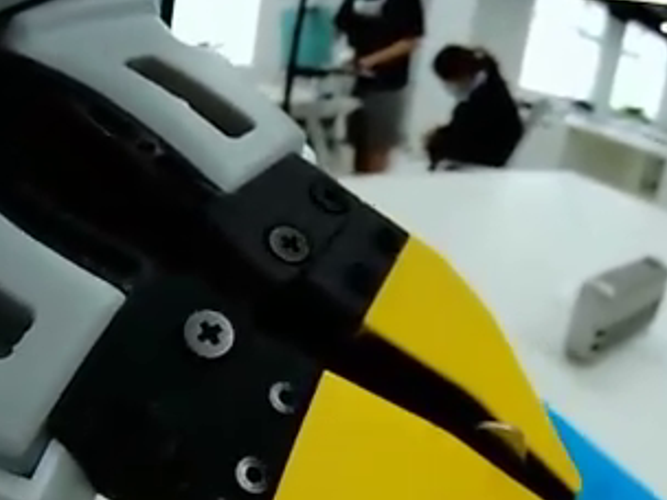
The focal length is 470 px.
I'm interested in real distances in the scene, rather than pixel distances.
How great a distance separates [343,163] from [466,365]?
250.9 cm

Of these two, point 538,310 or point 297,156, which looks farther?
point 538,310

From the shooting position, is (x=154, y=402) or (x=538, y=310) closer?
(x=154, y=402)

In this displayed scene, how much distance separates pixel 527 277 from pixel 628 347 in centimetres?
14.4

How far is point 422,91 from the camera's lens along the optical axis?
353.6 cm

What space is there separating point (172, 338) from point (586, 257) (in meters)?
0.57

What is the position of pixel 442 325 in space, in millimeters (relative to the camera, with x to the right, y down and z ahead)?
(14, 10, 59)

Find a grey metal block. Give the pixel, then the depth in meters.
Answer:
(615, 305), 0.285 meters

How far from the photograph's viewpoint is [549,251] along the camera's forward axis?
522 millimetres

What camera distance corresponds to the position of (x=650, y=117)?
14.970 feet

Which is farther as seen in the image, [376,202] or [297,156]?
[376,202]

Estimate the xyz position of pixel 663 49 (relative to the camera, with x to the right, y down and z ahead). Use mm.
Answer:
(3838, -2744, 4313)

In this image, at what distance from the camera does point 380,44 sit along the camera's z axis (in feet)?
7.71

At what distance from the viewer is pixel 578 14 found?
4229 mm

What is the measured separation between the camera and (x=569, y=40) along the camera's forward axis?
14.179 ft

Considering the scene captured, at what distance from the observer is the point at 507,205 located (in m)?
0.69

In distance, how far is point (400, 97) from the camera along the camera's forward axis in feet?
8.48

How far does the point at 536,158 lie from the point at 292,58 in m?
1.65
